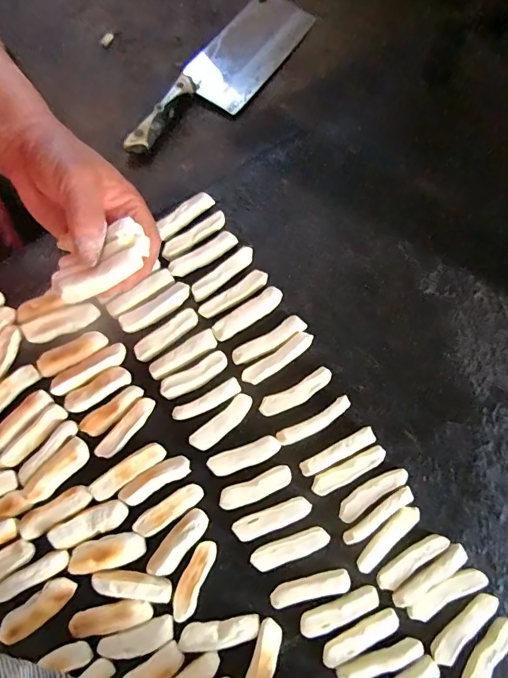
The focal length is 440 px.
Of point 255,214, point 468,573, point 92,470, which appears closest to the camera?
point 468,573

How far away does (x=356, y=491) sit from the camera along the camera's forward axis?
385 millimetres

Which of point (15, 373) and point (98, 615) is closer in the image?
point (98, 615)

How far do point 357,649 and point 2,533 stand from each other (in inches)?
12.49

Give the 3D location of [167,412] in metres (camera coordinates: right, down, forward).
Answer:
(-0.080, 0.069, 0.418)

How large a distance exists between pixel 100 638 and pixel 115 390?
209mm

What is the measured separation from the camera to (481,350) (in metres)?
0.42

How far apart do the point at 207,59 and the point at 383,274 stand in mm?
375

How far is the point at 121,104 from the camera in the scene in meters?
0.60

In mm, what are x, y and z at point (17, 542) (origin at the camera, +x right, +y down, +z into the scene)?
(-205, 177, 389)

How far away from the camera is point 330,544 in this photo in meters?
0.38

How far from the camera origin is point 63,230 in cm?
35.4

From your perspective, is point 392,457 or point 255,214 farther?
point 255,214

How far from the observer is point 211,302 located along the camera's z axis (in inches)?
17.24

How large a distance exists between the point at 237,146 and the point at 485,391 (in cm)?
38.0

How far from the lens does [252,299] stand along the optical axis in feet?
1.42

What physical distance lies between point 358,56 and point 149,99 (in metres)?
0.27

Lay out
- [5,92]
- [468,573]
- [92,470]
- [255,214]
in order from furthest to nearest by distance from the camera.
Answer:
[255,214] > [92,470] > [468,573] > [5,92]

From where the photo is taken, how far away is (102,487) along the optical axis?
39.6 centimetres

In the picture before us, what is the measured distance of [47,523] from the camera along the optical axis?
0.39 metres

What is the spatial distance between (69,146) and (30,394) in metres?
0.23

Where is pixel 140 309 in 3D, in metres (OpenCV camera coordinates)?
(-0.111, -0.028, 0.444)

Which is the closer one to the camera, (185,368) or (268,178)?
(185,368)
